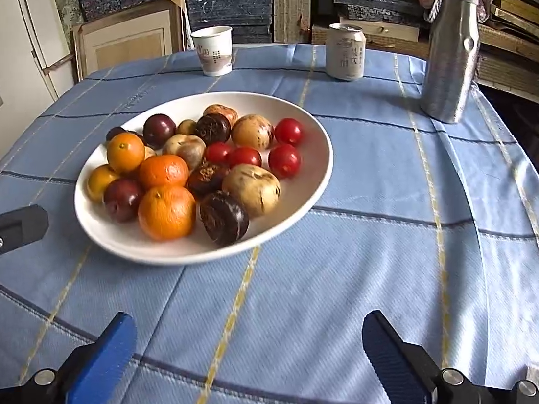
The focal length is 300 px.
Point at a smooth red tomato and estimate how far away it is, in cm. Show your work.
Pixel: (242, 155)
Opposite edges: (227, 157), (260, 156)
Size in the image = sqrt((260 - 227)^2 + (157 - 156)^2) = 33 px
Actual size ≈ 3.0 cm
Distance = focal length * actual size / size in the image = 300 * 3.0 / 33 = 27.3 cm
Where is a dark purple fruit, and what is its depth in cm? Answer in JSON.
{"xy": [125, 193], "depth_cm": 24.4}
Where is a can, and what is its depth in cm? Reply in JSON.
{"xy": [345, 45], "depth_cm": 38.1}
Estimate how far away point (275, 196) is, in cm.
23.6
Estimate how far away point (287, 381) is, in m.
0.178
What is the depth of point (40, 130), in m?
0.445
